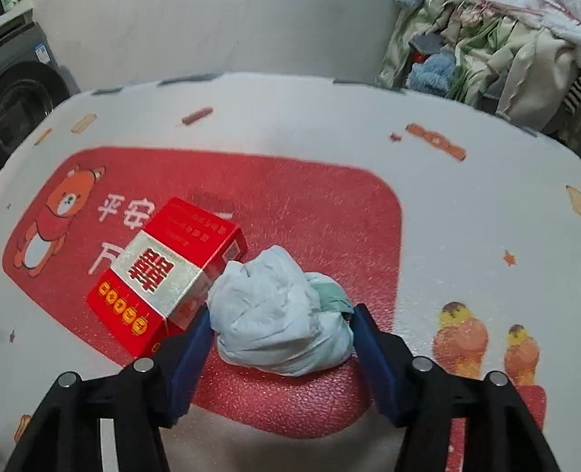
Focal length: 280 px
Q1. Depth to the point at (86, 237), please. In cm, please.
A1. Looks like 18.1 cm.

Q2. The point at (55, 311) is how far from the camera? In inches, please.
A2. About 5.7 in.

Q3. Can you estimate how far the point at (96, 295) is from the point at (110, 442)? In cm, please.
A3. Straight line: 8.8 cm.

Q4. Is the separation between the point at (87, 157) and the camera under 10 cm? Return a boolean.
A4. False

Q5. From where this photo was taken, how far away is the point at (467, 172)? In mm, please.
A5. The depth is 193 mm.

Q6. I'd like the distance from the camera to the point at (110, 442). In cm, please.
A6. That's 9.7 cm.

